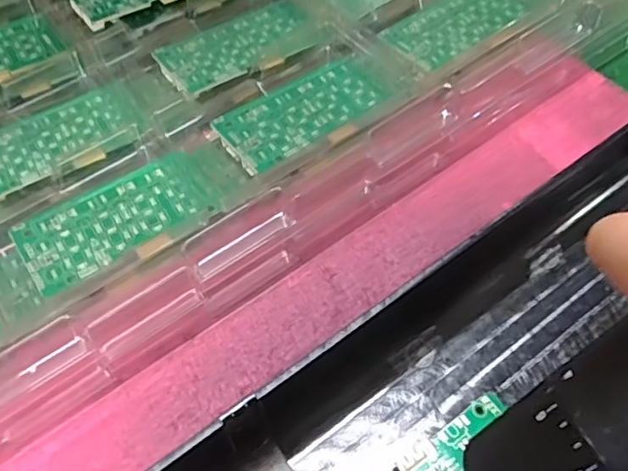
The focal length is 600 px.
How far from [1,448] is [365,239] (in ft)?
0.614

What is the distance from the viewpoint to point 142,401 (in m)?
0.256

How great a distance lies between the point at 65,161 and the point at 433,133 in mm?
190

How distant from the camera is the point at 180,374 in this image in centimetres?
26.2

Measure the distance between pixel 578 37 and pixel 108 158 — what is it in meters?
0.261

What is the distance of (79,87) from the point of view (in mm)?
334

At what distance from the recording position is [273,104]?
32.1 cm

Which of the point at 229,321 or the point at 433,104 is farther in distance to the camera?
the point at 433,104

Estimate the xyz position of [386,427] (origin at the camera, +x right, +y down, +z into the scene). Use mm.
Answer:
(29, 78, 246)

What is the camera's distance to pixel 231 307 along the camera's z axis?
28.0 centimetres

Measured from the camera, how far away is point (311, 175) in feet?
0.994

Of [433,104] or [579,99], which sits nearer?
[433,104]

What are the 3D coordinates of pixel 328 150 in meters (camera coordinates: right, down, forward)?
(0.008, -0.044, 0.308)

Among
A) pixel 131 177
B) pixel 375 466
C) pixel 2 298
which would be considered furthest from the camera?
pixel 131 177

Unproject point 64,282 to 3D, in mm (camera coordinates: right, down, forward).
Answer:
(-111, 21, 260)

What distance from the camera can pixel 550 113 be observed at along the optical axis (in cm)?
34.3

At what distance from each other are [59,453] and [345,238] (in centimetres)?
16.2

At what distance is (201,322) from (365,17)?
0.198 meters

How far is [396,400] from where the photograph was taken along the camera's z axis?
0.252 metres

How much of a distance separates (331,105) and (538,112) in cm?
11.8

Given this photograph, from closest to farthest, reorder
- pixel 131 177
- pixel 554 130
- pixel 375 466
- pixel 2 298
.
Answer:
pixel 375 466 → pixel 2 298 → pixel 131 177 → pixel 554 130

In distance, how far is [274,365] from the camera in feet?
0.874
